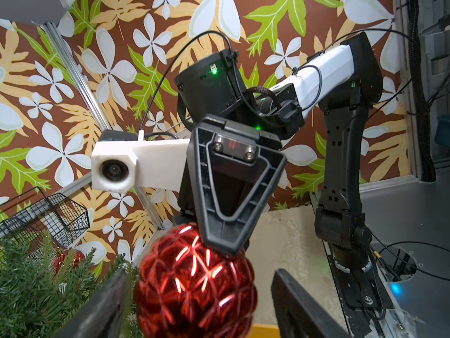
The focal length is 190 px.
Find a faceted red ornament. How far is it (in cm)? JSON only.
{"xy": [195, 289], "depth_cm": 7.8}
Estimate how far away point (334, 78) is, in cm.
30.5
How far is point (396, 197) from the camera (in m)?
0.547
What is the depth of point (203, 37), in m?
0.611
